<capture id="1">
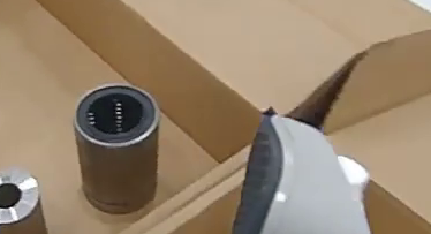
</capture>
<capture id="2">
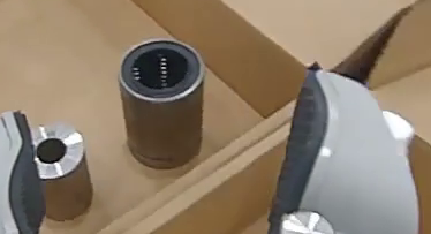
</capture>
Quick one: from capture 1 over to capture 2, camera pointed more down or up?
Down.
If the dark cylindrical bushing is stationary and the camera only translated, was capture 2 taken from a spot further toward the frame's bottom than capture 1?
Yes.
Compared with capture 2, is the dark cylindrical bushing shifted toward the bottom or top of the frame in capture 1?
Bottom.
